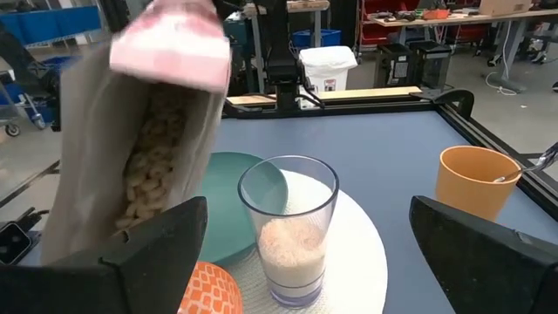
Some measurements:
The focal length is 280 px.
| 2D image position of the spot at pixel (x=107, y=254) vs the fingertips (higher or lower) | lower |
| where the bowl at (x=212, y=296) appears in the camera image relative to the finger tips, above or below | below |
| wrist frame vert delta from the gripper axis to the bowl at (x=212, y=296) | down by 13.6 centimetres |
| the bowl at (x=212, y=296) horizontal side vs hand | left |
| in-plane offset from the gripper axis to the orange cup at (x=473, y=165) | right by 22.8 centimetres; down by 7.3 centimetres |
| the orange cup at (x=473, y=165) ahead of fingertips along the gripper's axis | 22.5 centimetres |
